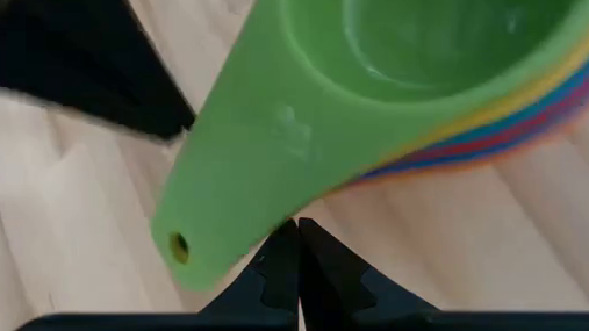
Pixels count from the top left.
1. Need depth of pixel (29, 199) from the camera.
220 millimeters
2. What distance separates the green handle at pixel (261, 208) from the camera?
90 millimeters
3. Depth to pixel (256, 245), please.
95 millimeters
4. How far off is pixel (110, 8) from whoever took this picture?
72 millimeters
5. whats closer to the camera pixel (51, 144) or the green cup at pixel (419, 27)
the green cup at pixel (419, 27)
6. What depth does the camera see pixel (18, 73) at?
70 millimeters
7. What distance is there between the green cup at pixel (419, 27) and the green handle at pixel (261, 208)?
57 millimeters
8. What's the as-the-crow-flies distance from pixel (153, 73) to pixel (18, 73)?
27 millimeters
